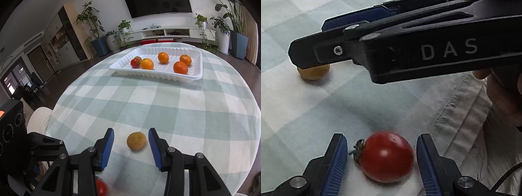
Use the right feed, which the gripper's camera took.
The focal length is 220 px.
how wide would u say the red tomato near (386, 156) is 3.1 centimeters
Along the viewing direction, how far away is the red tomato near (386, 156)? About 11.2 centimeters from the camera.
